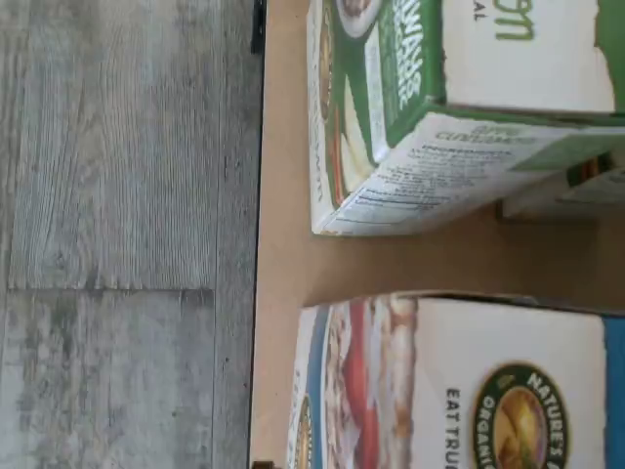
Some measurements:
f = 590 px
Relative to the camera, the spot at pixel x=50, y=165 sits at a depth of 40 centimeters.
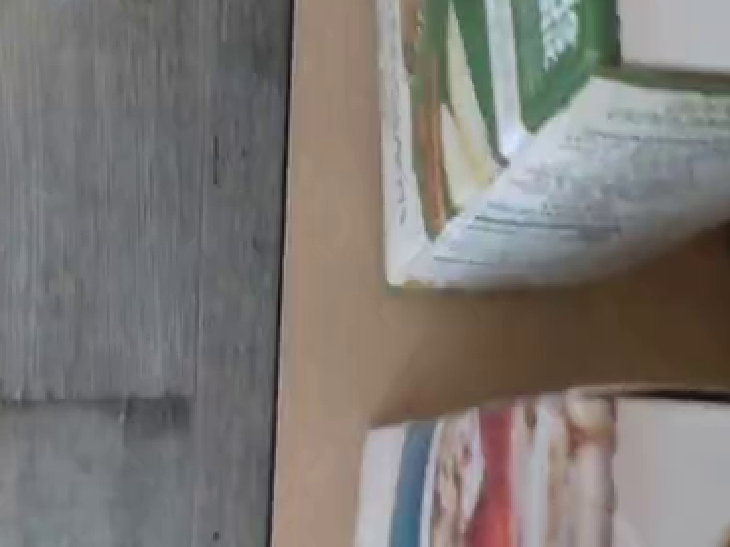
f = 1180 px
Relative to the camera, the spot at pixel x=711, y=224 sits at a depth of 26 centimeters.
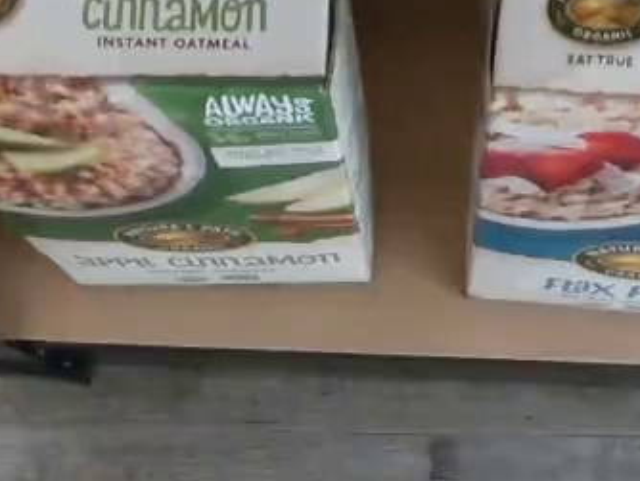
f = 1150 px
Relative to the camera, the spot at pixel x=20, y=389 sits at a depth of 58 centimeters.
